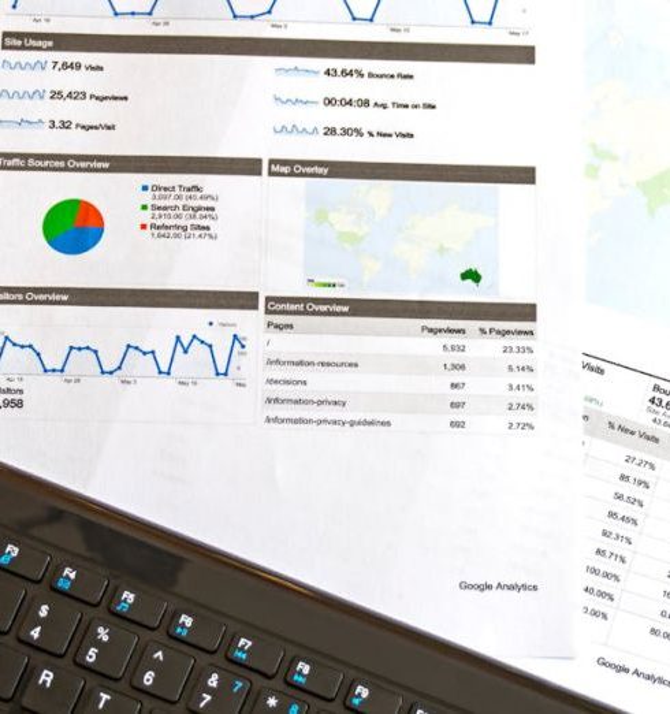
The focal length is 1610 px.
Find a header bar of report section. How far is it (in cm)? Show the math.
Location: (402, 308)
Endpoints: (265, 305), (536, 313)
Apparent size = √((536 - 265)² + (313 - 305)²) = 271 px
True size ≈ 9.1 cm
Depth = focal length · true size / apparent size = 1610 · 9.1 / 271 = 54.1 cm
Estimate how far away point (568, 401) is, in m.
0.541
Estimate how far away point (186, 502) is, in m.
0.530
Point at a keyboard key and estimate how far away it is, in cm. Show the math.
Location: (163, 672)
Endpoints: (136, 670), (189, 673)
Apparent size = √((189 - 136)² + (673 - 670)²) = 53 px
True size ≈ 1.6 cm
Depth = focal length · true size / apparent size = 1610 · 1.6 / 53 = 48.6 cm
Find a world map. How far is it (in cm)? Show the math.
Location: (402, 237)
Endpoints: (305, 231), (497, 244)
Apparent size = √((497 - 305)² + (244 - 231)²) = 192 px
True size ≈ 6.5 cm
Depth = focal length · true size / apparent size = 1610 · 6.5 / 192 = 54.5 cm
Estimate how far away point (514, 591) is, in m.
0.531
